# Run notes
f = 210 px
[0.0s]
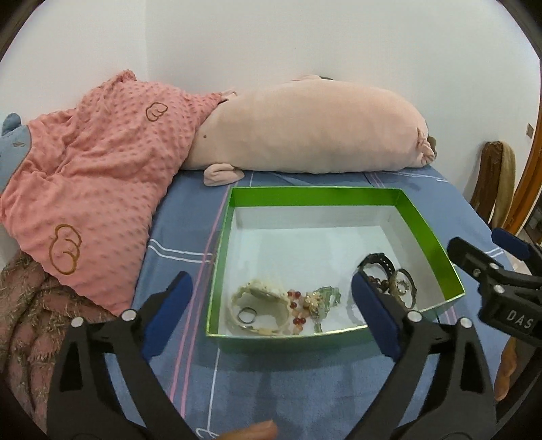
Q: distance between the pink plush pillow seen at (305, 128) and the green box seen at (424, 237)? Close to 29.7 centimetres.
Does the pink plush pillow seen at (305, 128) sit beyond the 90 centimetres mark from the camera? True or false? false
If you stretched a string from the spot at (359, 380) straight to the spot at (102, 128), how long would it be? Roughly 54.5 centimetres.
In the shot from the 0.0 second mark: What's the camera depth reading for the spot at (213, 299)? Maybe 16.8 centimetres.
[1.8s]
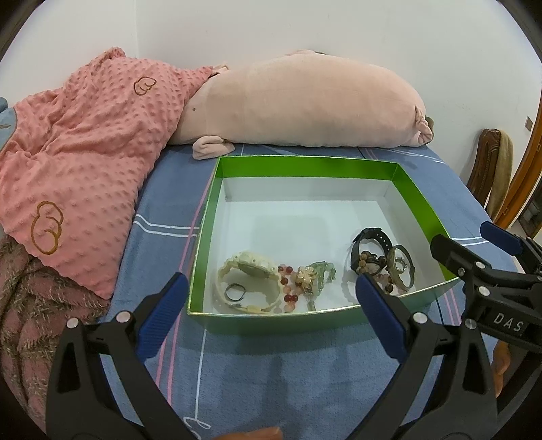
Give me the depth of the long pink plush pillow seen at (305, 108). Approximately 35.9 centimetres.
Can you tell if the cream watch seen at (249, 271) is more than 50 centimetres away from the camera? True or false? false
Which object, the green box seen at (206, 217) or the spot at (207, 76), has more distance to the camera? The spot at (207, 76) is the more distant one.
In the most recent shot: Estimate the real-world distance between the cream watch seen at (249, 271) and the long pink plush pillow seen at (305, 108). Just about 31.5 centimetres.
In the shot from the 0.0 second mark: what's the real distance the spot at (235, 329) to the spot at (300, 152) I get 33.7 centimetres.
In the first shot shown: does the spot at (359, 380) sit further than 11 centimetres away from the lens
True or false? true
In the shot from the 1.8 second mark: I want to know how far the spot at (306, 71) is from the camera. It's about 35.2 centimetres away.
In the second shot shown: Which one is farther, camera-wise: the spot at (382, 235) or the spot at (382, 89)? I think the spot at (382, 89).
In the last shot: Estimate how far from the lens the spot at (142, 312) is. About 6.7 centimetres.
